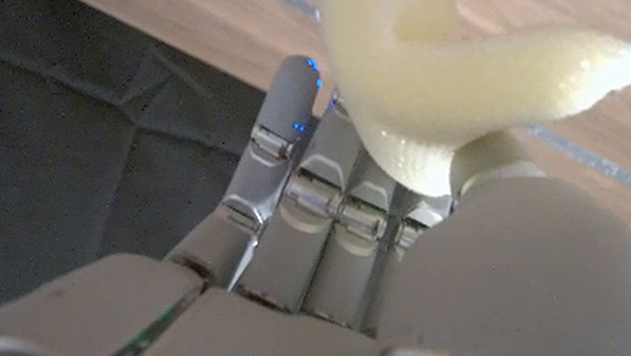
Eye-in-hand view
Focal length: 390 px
Checking the spot at pixel x=377, y=197 against the spot at pixel x=302, y=48, the one with less depth is the spot at pixel x=377, y=197.
The distance of the spot at pixel x=377, y=197 from the spot at pixel x=514, y=0 is about 13.0 centimetres.
Of the spot at pixel x=514, y=0 and the spot at pixel x=174, y=85, the shallower in depth is the spot at pixel x=514, y=0.
Looking at the spot at pixel x=319, y=279 and the spot at pixel x=14, y=99, the camera sits closer to the spot at pixel x=319, y=279.
From the viewpoint of this photo, the spot at pixel x=554, y=16 is 17.5 centimetres away.
The spot at pixel x=554, y=16 lies at a distance from the spot at pixel x=319, y=279 of about 15.8 centimetres.
